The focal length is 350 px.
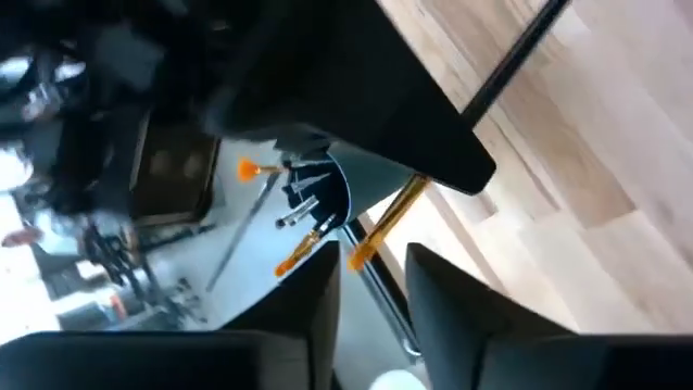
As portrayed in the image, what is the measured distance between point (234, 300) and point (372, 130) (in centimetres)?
426.7

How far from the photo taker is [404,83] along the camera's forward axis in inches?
3.89

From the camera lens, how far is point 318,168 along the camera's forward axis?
352 millimetres

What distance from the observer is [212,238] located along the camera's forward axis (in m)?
3.797

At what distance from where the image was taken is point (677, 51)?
198 mm

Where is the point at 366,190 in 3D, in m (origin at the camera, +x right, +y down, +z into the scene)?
(0.018, -0.004, 0.316)

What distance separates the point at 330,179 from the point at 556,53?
0.715ft

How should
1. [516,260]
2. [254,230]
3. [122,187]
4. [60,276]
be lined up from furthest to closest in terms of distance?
1. [60,276]
2. [254,230]
3. [516,260]
4. [122,187]

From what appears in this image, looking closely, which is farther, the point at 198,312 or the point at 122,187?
the point at 198,312

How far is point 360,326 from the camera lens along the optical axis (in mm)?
2194

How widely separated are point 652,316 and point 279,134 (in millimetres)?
294

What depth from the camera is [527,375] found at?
4.5 centimetres

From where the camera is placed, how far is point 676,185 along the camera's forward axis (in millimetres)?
215

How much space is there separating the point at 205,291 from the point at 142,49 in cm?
438.4

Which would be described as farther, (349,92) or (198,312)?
(198,312)

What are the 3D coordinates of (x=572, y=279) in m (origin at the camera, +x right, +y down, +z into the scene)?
(0.184, 0.069, 0.281)

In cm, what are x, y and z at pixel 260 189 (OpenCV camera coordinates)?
(-66.2, -4.1, 270.6)

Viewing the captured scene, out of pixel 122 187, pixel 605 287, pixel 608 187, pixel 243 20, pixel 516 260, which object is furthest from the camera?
pixel 516 260

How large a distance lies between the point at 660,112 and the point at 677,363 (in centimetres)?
24.6

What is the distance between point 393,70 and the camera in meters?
0.098

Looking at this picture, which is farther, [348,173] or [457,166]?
[348,173]

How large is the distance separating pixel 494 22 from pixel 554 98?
0.075 metres

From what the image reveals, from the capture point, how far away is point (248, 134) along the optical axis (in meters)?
0.102
